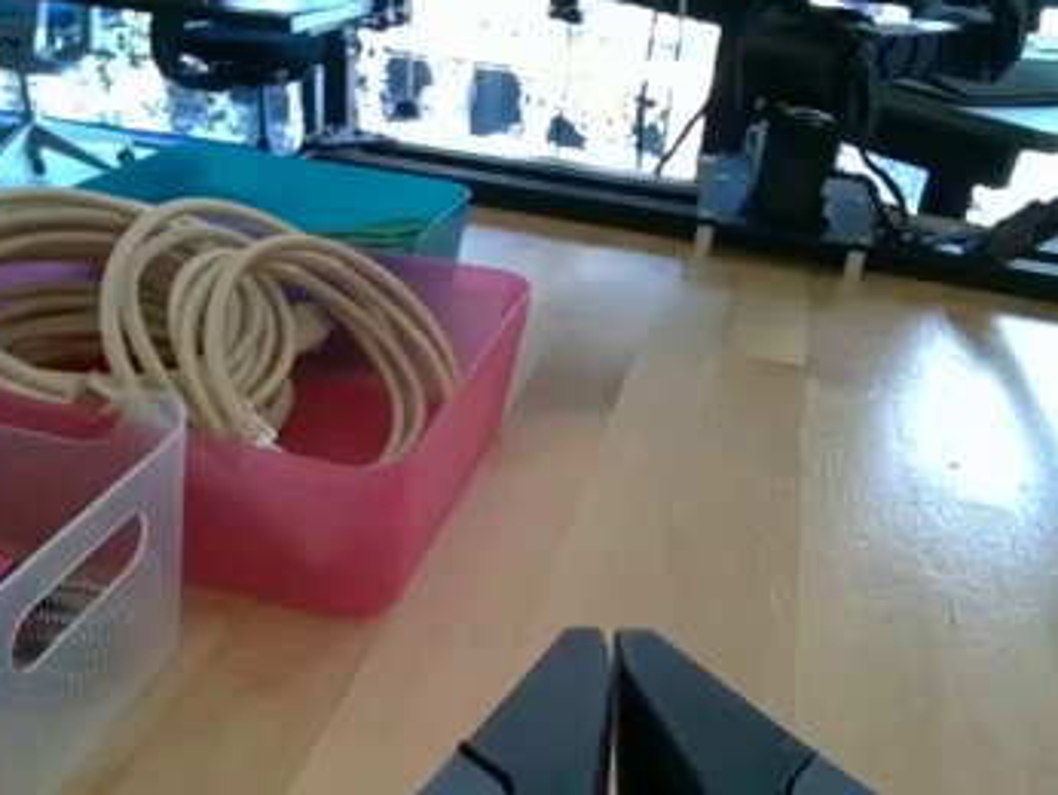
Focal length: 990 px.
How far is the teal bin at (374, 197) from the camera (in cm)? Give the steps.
Real span ≈ 19.6 cm
Edges: (131, 163), (465, 224)
Span in the image = √((465 - 131)² + (224 - 163)²) = 340 px
Depth = focal length · real span / span in the image = 990 · 19.6 / 340 = 57.1 cm
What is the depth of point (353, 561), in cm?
32.7
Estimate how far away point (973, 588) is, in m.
0.391
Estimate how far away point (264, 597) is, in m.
0.346
